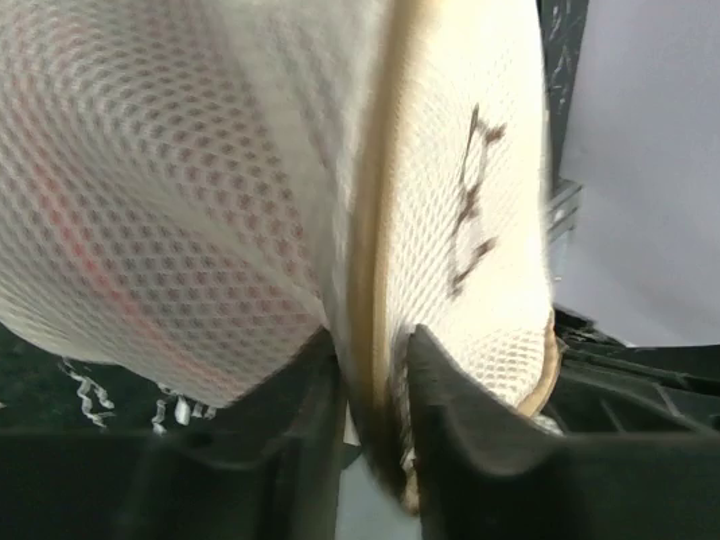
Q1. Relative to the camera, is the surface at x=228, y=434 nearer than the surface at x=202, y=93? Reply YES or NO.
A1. YES

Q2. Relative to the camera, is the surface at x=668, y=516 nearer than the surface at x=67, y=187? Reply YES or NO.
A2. YES

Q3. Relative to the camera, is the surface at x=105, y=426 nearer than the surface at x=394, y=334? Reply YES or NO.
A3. NO

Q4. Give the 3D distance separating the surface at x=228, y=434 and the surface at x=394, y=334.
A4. About 5.8 cm

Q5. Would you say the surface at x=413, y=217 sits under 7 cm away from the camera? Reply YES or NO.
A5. NO

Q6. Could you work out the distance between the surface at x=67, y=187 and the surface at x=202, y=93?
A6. About 4.5 cm

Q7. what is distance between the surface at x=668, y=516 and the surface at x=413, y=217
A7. About 11.3 cm

